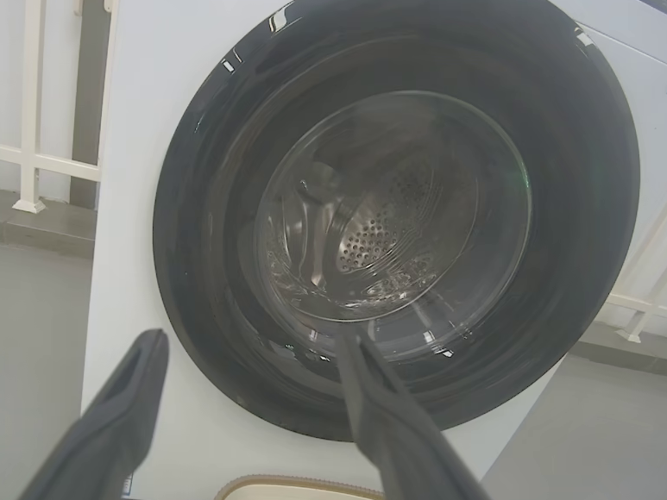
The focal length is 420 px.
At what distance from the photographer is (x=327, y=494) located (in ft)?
1.775

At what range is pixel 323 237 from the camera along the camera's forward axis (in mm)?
502

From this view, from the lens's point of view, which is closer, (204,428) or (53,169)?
(204,428)

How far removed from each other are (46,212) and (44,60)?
1.435 feet

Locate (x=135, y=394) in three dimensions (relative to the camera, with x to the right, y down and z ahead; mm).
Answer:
(-39, 28, 77)

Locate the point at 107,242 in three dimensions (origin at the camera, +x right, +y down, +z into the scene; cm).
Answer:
(-22.4, -0.8, 39.9)

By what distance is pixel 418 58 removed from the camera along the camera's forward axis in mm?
393

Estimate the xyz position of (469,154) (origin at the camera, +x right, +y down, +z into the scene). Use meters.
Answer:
(0.139, -0.096, 0.474)

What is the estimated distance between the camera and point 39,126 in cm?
115.6

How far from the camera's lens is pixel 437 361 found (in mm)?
527

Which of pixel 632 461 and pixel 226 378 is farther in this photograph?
pixel 632 461

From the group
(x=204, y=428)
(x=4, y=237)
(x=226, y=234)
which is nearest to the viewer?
(x=226, y=234)

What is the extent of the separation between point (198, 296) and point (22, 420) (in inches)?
18.96

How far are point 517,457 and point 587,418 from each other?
420mm

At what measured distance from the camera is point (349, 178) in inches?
18.82

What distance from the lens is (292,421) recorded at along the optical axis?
1.597ft

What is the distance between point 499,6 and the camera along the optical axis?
37.4 centimetres

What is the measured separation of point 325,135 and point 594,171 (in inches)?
10.16

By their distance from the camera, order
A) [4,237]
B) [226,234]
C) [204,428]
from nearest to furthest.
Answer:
1. [226,234]
2. [204,428]
3. [4,237]

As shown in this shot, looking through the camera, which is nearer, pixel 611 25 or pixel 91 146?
pixel 611 25

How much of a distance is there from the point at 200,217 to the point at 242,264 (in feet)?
0.240

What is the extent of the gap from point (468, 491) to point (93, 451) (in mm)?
60

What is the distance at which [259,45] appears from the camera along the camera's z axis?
352mm
